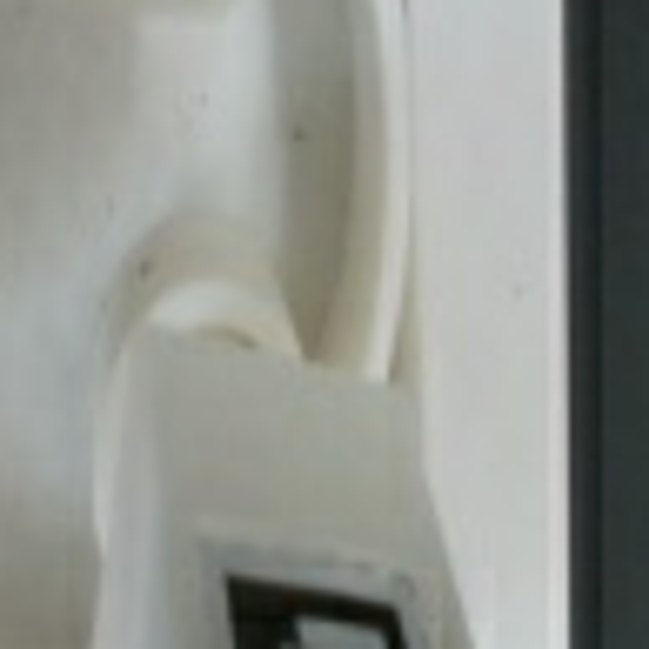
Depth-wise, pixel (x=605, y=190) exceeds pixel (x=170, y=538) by 74 millimetres.
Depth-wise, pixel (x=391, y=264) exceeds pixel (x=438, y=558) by 29 millimetres.
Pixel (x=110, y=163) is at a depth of 159 millimetres.
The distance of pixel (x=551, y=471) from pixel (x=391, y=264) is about 29 millimetres.
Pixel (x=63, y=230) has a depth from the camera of 159 millimetres.
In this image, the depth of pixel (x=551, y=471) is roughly 157 millimetres.
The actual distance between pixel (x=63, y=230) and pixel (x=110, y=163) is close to 9 millimetres.
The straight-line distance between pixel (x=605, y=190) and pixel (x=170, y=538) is 100 millimetres.
